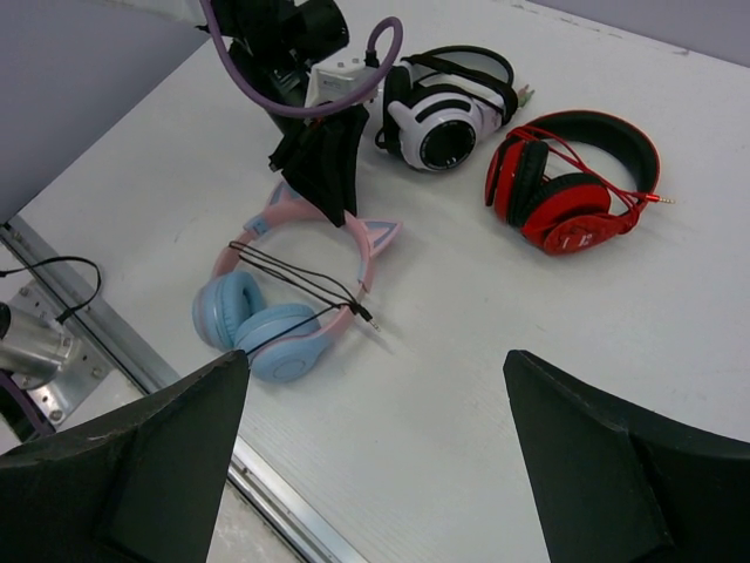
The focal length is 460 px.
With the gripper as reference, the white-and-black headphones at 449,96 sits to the right.
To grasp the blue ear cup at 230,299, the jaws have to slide left.
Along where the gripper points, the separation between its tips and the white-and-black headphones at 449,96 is thirty-nine centimetres.
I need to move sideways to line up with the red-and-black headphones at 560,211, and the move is seventeen centimetres right.
